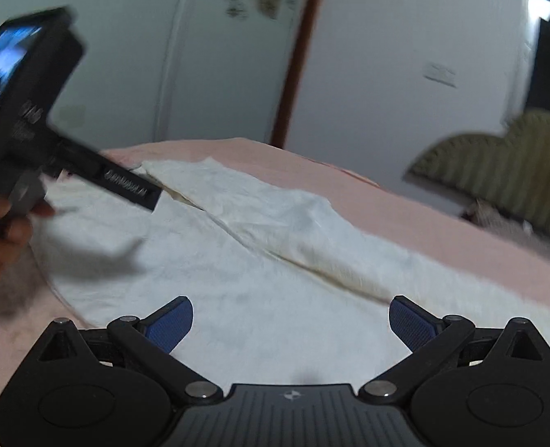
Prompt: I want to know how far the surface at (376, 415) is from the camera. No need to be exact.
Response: Approx. 5cm.

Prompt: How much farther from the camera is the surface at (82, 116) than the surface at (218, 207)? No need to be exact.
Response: Approx. 35cm.

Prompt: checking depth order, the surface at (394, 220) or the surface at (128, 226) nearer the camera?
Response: The surface at (128, 226).

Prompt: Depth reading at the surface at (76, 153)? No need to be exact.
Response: Approx. 17cm.

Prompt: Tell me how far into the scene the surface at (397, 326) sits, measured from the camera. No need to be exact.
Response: Approx. 12cm.

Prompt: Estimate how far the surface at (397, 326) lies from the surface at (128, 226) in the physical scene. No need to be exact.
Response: Approx. 30cm.

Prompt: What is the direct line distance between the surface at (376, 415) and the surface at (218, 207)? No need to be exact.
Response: Approx. 37cm.

